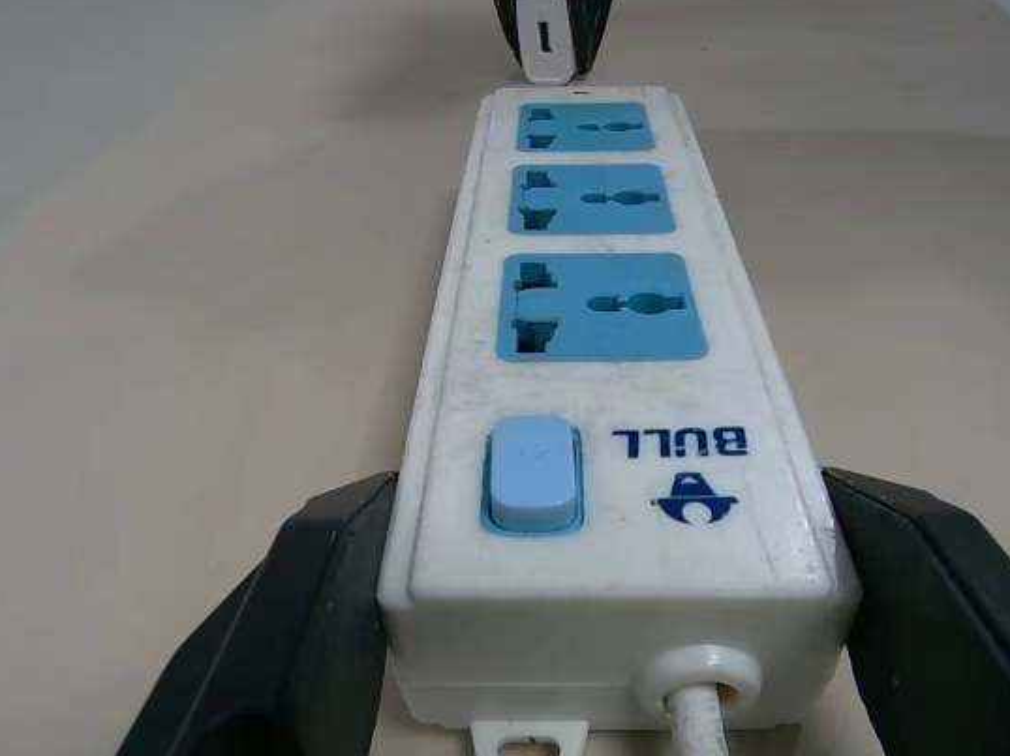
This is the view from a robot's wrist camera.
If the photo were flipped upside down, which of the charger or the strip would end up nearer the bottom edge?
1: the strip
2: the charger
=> 2
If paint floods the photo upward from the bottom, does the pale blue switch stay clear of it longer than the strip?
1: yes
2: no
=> 2
